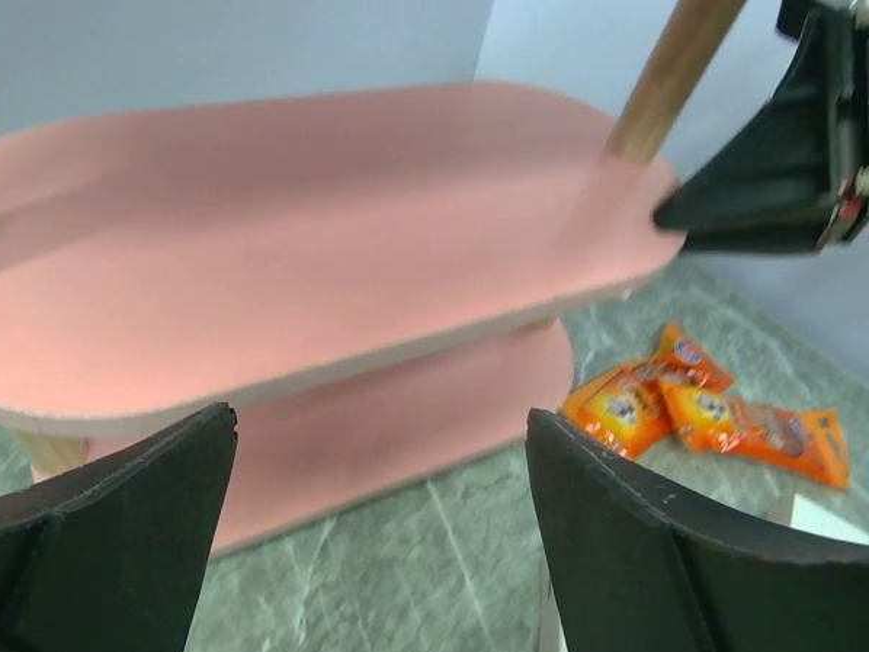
- If the robot shifts sideways to the camera's left, does it go toward or away from the pink board at column 253, row 253?
- toward
- Should the camera pan left to bring the pink board at column 253, row 253 to the centre of the shot?
- yes
